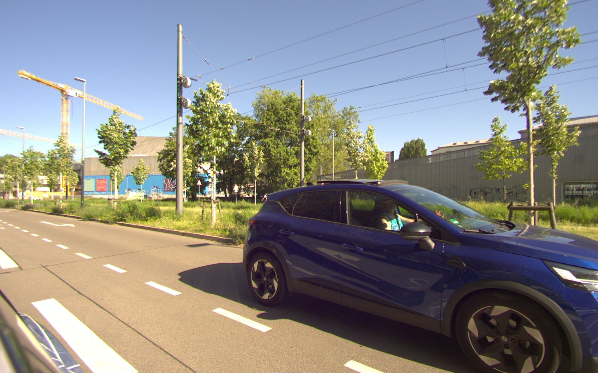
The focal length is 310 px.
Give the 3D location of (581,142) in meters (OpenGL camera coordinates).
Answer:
(12.62, 1.83, -13.68)

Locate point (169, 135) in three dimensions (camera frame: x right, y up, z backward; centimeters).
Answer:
(-2334, 910, -5802)

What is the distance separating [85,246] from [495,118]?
3120 cm

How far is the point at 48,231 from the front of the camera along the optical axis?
41.4 feet

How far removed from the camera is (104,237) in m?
10.7

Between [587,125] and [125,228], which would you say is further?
[587,125]

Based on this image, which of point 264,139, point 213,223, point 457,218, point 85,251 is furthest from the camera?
point 264,139

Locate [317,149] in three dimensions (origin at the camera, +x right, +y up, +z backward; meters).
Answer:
(3.49, 5.24, -46.43)

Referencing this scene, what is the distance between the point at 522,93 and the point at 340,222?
4553 mm

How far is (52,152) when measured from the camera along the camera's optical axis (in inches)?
986

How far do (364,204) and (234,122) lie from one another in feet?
32.5

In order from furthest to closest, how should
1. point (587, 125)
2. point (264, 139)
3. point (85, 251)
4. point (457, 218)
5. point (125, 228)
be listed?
point (264, 139)
point (587, 125)
point (125, 228)
point (85, 251)
point (457, 218)

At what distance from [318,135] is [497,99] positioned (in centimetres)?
4812

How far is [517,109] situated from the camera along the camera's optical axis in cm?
632

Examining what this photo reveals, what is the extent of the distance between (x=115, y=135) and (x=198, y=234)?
1150cm

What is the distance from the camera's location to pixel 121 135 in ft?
61.1

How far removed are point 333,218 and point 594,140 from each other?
113 feet

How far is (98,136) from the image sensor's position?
18068 millimetres

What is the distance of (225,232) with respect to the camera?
1008cm

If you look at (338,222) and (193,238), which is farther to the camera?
(193,238)

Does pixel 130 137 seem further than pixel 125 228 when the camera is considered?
Yes

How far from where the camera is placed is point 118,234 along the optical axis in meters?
11.3

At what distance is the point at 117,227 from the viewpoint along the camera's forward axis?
13.6 m
